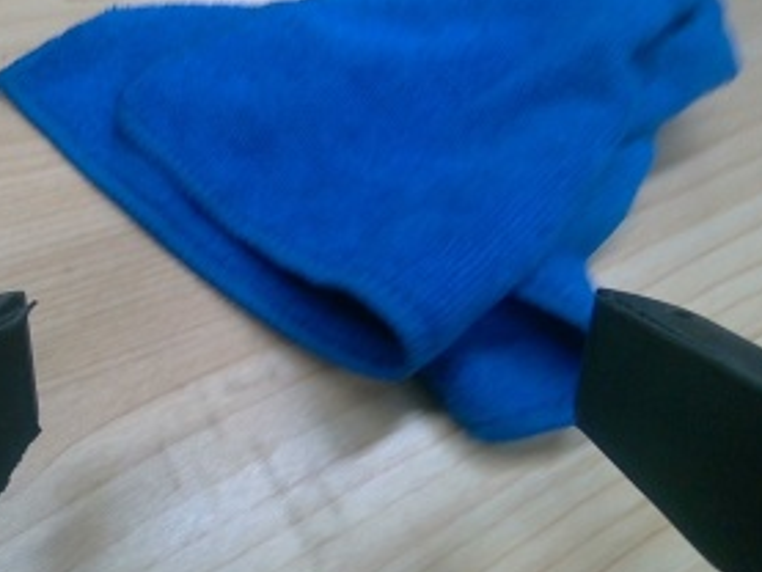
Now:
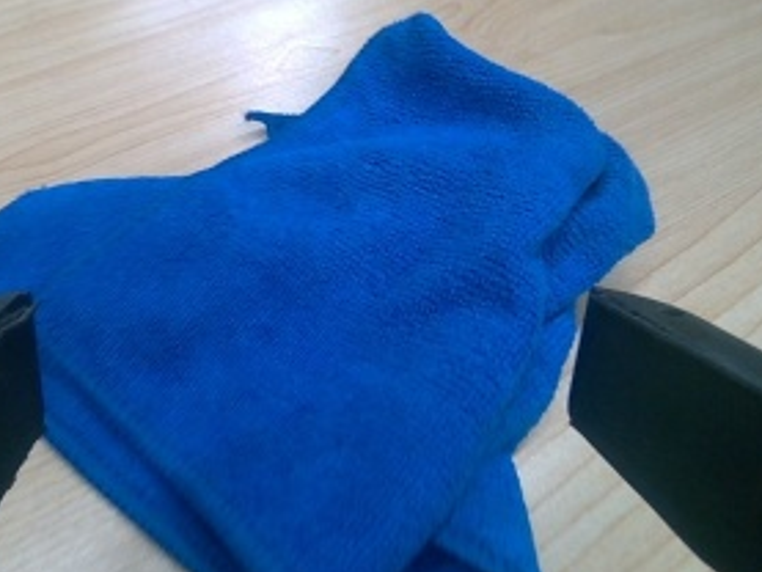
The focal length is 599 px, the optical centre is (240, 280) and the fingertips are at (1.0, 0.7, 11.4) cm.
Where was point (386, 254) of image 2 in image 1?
[476, 64]
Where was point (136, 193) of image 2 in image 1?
[220, 15]
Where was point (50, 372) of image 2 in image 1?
[137, 151]
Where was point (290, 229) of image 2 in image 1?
[379, 43]
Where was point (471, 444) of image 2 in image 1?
[562, 204]
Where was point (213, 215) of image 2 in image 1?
[299, 27]
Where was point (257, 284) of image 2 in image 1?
[345, 86]
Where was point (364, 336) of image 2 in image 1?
[447, 137]
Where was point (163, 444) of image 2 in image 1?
[246, 220]
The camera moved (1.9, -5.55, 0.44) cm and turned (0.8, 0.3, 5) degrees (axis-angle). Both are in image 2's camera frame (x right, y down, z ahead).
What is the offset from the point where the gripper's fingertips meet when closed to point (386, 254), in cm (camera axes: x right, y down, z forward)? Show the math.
In image 1: (476, 64)
Lens distortion: small
Without the rotation = (476, 64) rotated by (-0.8, -0.3, -5) degrees = (452, 54)
Disparity in y = 54 - 254 = -200 px
Pixels from centre = 54 - 280 = -226 px
Depth = (focal length * move down - pixels from centre * move ahead) / disparity = (599 * (-5.55) - (-226) * 0.44) / (-200) = (-3324.45 - (-99.44)) / (-200) = -3225.01 / (-200) = 16.1 cm
Right of the camera = (x - centre x) * depth / focal length = (386 - 240) * 16.1 / 599 = 3.9 cm
Down from the camera = (y - centre y) * depth / focal length = (254 - 280) * 16.1 / 599 = -0.7 cm
Offset = (right, down, depth) - fingertips = (3.9, -0.7, 16.1) - (1.0, 0.7, 11.4) = (2.9, -1.4, 4.7) cm
Would closing now pinch that exact spot? no
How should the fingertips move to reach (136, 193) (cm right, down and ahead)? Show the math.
In image 1: (220, 15)
Lens distortion: small
Without the rotation = (220, 15) rotated by (-0.8, -0.3, -5) degrees = (194, 28)
Disparity in y = 28 - 193 = -165 px
Pixels from centre = 28 - 280 = -252 px
Depth = (focal length * move down - pixels from centre * move ahead) / disparity = (599 * (-5.55) - (-252) * 0.44) / (-165) = (-3324.45 - (-110.88)) / (-165) = -3213.57 / (-165) = 19.5 cm
Right of the camera = (x - centre x) * depth / focal length = (136 - 240) * 19.5 / 599 = -3.4 cm
Down from the camera = (y - centre y) * depth / focal length = (193 - 280) * 19.5 / 599 = -2.8 cm
Offset = (right, down, depth) - fingertips = (-3.4, -2.8, 19.5) - (1.0, 0.7, 11.4) = (-4.4, -3.5, 8.1) cm
Would closing now pinch that exact spot? no
